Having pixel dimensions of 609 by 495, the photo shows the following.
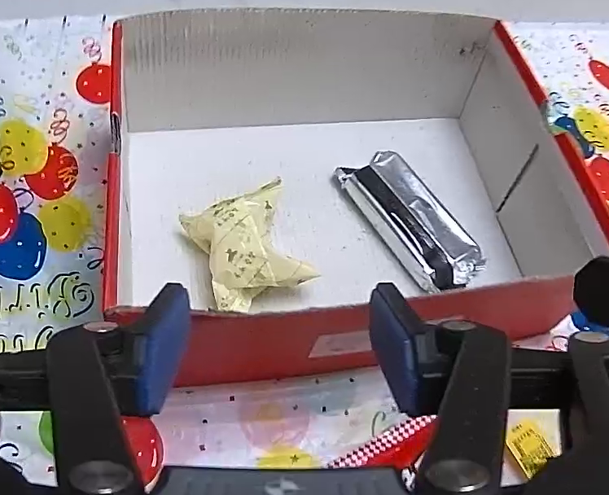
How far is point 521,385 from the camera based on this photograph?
9.8 centimetres

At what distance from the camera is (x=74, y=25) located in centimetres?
51.2

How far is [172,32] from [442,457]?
14.72 inches

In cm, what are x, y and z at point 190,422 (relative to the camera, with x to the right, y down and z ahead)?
(-6.5, 10.4, 34.5)

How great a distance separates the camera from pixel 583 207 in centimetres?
34.9

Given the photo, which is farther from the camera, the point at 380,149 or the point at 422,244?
the point at 380,149

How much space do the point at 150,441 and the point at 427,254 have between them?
0.215 meters

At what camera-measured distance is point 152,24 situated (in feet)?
1.231

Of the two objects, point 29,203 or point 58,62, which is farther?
point 58,62

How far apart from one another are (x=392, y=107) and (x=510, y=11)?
256mm

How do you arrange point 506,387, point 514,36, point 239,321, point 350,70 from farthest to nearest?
1. point 514,36
2. point 350,70
3. point 239,321
4. point 506,387

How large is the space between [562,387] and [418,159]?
1.301ft

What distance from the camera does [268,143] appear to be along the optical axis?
1.530ft

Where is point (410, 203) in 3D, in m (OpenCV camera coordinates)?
(0.075, -0.030, 0.424)

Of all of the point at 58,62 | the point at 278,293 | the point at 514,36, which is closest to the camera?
the point at 278,293

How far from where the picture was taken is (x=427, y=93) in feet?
1.566

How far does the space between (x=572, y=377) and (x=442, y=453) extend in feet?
0.107

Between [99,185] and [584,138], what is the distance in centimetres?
42.7

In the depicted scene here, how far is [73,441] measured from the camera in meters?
0.070

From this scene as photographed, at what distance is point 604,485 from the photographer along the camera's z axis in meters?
0.060

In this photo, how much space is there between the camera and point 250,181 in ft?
1.458

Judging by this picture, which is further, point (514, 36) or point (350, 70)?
point (514, 36)

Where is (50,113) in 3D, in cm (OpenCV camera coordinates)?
(-20.5, -10.3, 45.2)
